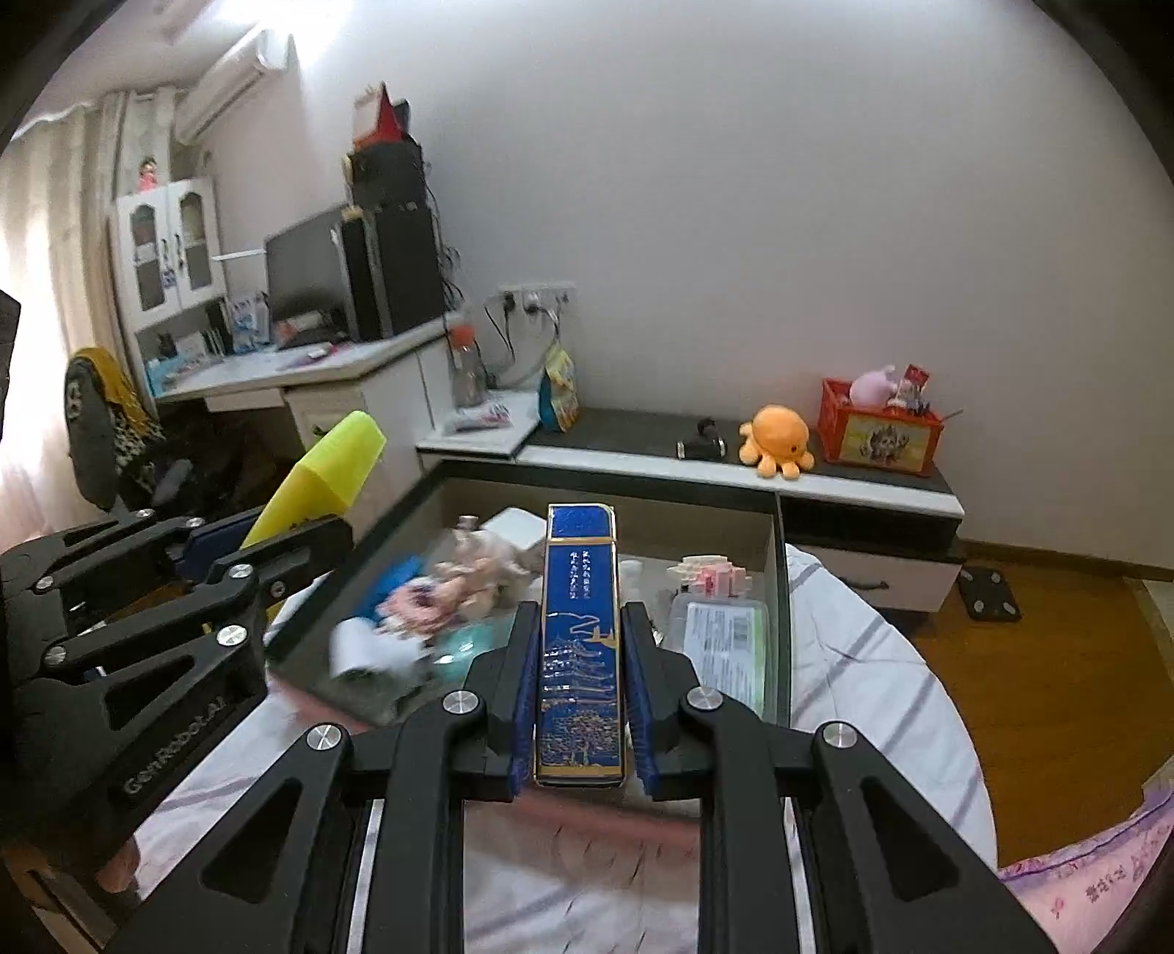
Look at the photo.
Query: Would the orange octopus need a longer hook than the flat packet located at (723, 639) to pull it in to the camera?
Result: yes
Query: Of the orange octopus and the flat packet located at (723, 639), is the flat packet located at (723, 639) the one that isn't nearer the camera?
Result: no
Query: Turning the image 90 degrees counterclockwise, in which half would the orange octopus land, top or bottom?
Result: top
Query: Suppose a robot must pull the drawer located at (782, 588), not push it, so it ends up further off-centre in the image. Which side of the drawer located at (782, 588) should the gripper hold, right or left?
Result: right
